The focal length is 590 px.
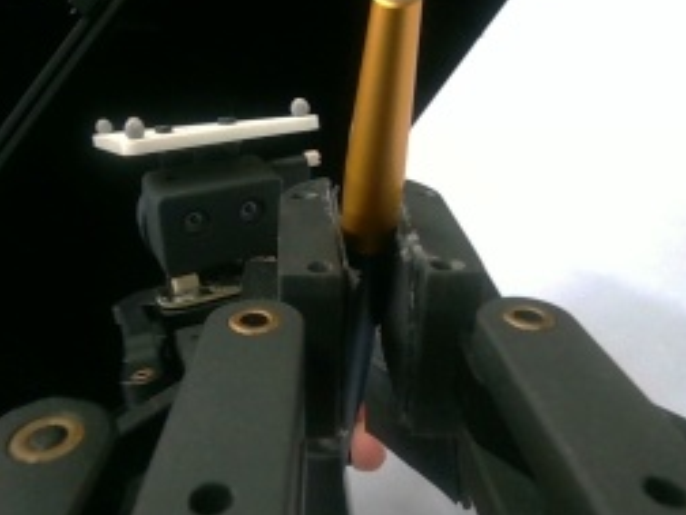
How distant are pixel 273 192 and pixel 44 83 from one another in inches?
38.30

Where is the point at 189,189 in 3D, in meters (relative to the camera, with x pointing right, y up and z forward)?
(-0.051, 0.022, 0.192)

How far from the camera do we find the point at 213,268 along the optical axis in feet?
0.674

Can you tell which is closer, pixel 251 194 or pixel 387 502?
pixel 251 194

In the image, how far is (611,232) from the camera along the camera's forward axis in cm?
27.3

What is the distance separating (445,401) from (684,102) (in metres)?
0.262

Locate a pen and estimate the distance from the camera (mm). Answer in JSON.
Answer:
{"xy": [377, 153], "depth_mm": 94}

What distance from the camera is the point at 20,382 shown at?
116.7 cm

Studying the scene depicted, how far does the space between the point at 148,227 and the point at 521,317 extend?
0.506 ft

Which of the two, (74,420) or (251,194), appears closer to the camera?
(74,420)

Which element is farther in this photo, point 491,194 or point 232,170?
point 491,194

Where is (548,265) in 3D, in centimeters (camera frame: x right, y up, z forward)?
(9.9, -0.4, 29.1)

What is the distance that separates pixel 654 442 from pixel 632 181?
0.254 m

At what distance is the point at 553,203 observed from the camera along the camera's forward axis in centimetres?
31.7

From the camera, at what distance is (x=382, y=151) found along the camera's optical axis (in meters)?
0.093

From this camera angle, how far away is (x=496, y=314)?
0.252 feet

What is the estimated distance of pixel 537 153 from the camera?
0.355 meters

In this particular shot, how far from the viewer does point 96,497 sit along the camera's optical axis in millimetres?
54
